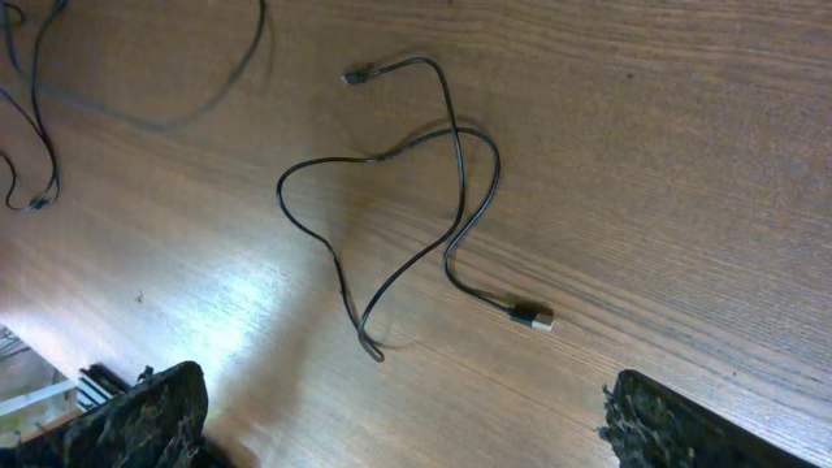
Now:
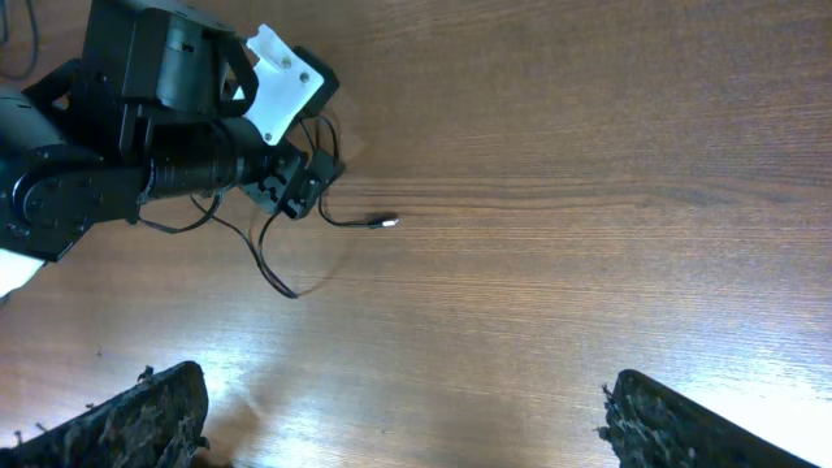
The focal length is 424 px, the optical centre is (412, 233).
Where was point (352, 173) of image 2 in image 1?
[507, 233]
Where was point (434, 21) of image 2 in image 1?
[732, 55]
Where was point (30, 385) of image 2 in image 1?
[70, 297]
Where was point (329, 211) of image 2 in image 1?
[456, 267]
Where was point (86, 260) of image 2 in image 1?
[143, 195]
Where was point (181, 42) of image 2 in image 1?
moved
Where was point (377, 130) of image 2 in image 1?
[566, 190]
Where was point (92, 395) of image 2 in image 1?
[127, 337]
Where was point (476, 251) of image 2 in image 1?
hidden
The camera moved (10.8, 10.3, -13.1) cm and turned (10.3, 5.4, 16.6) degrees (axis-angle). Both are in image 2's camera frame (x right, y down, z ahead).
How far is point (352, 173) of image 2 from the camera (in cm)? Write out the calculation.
In image 1: (507, 233)
Lens distortion: small
Corrected for the turn = (507, 233) rotated by (-10.3, -5.4, -16.6) degrees = (474, 287)
Disparity in x = 474 - 352 = 122 px
Pixels from centre = 474 - 412 = 62 px
Depth = (focal length * move right - pixels from centre * move ahead) / disparity = (424 * 10.8 - 62 * (-13.1)) / 122 = (4579.2 - (-812.2)) / 122 = 5391.4 / 122 = 44.2 cm
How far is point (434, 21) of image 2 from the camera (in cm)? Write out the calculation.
In image 1: (732, 55)
Lens distortion: small
Corrected for the turn = (732, 55) rotated by (-10.3, -5.4, -16.6) degrees = (610, 79)
Disparity in x = 610 - 434 = 176 px
Pixels from centre = 610 - 412 = 198 px
Depth = (focal length * move right - pixels from centre * move ahead) / disparity = (424 * 10.8 - 198 * (-13.1)) / 176 = (4579.2 - (-2593.8)) / 176 = 7173 / 176 = 40.8 cm
